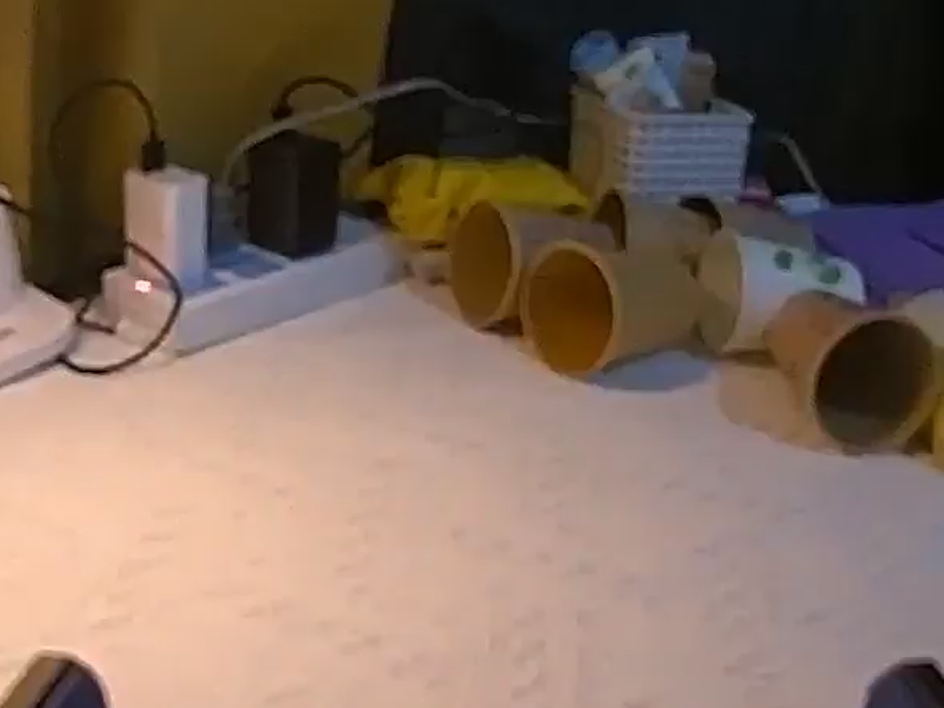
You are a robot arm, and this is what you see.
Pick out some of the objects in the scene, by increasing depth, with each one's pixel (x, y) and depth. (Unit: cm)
- brown paper cup: [860, 374]; 48.0 cm
- white charger: [166, 209]; 48.1 cm
- white power strip: [244, 288]; 51.2 cm
- brown paper cup: [588, 311]; 51.8 cm
- black power adapter: [292, 196]; 53.7 cm
- brown paper cup: [492, 248]; 55.4 cm
- brown paper cup: [631, 225]; 55.9 cm
- white plastic basket: [645, 155]; 60.0 cm

